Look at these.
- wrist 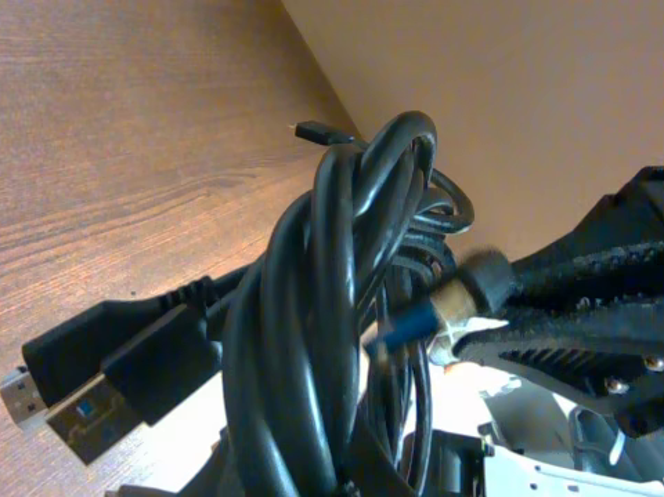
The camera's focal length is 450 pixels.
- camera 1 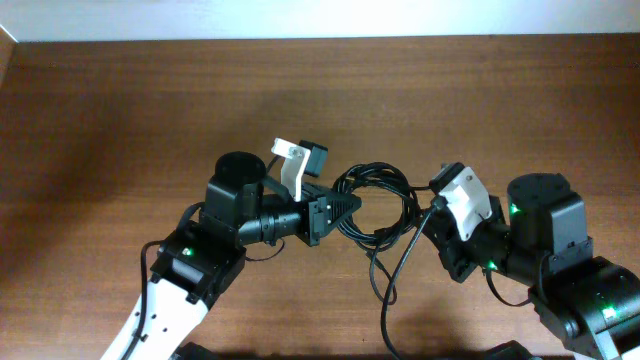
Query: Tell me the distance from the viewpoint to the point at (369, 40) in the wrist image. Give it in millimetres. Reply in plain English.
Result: The point at (369, 40) in the wrist image lies at roughly 835 millimetres from the camera.
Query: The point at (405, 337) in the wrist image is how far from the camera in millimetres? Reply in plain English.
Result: The camera depth at the point at (405, 337) in the wrist image is 142 millimetres.
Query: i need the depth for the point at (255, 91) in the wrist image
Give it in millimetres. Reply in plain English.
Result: The estimated depth of the point at (255, 91) in the wrist image from the camera is 672 millimetres.
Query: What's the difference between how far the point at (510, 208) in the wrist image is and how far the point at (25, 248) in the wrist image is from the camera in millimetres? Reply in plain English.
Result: From the viewpoint, the point at (510, 208) in the wrist image is farther than the point at (25, 248) in the wrist image by approximately 491 millimetres.
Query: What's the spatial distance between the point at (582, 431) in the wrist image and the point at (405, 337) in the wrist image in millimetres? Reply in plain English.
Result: The straight-line distance between the point at (582, 431) in the wrist image and the point at (405, 337) in the wrist image is 2661 millimetres.
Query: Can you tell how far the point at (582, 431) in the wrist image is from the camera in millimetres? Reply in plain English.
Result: The estimated depth of the point at (582, 431) in the wrist image from the camera is 2319 millimetres.
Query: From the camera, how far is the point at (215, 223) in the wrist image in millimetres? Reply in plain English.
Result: From the look of it, the point at (215, 223) in the wrist image is 501 millimetres from the camera.
